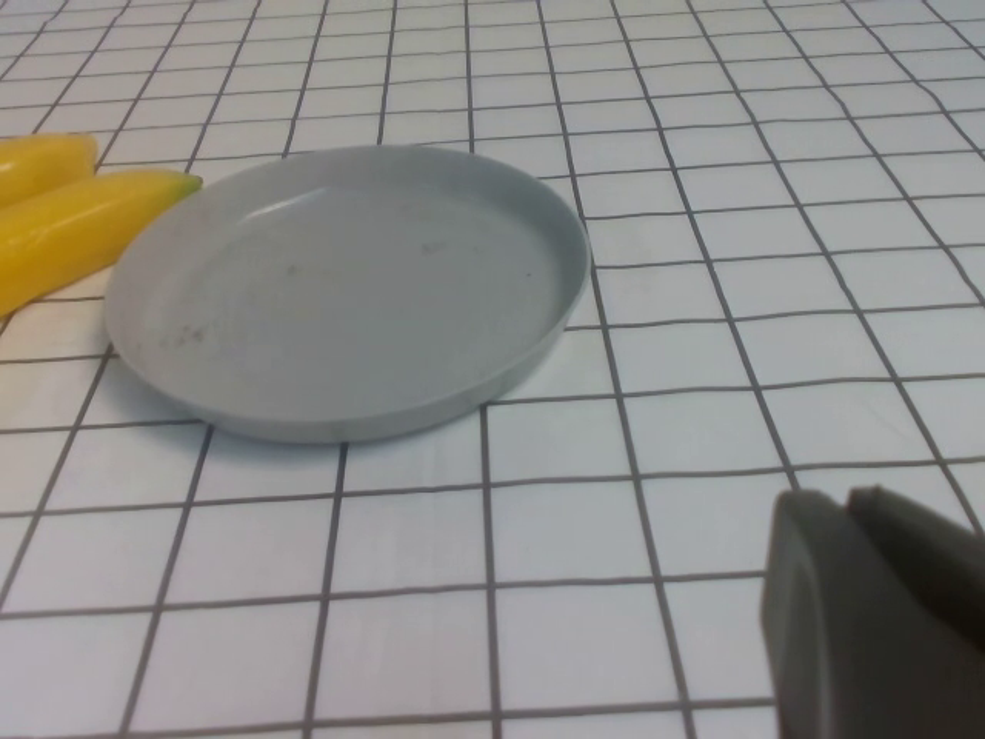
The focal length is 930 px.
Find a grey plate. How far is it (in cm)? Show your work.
Location: (347, 284)
Edge pixels: (106, 294), (582, 294)
Span in the image = 582 - 106 = 476 px
Physical span: about 18.6 cm
Depth = focal length * physical span / span in the image = 930 * 18.6 / 476 = 36.3 cm
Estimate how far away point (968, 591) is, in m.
0.090
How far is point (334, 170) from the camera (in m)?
0.451
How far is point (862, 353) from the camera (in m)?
0.344
